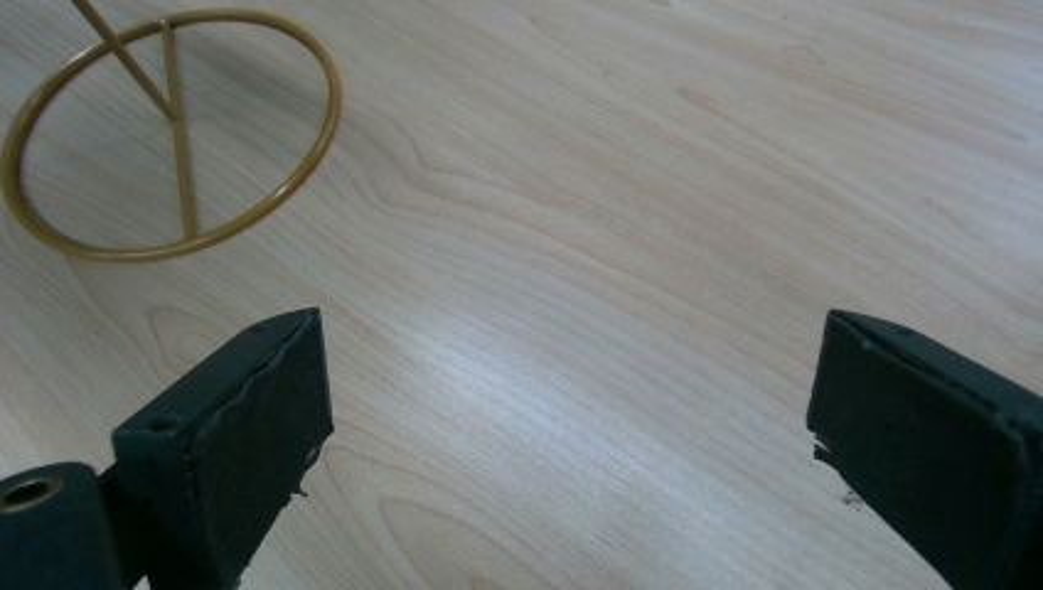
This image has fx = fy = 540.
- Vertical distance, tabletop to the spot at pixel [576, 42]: 0.000 meters
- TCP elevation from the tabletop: 0.087 meters
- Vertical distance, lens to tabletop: 0.191 meters
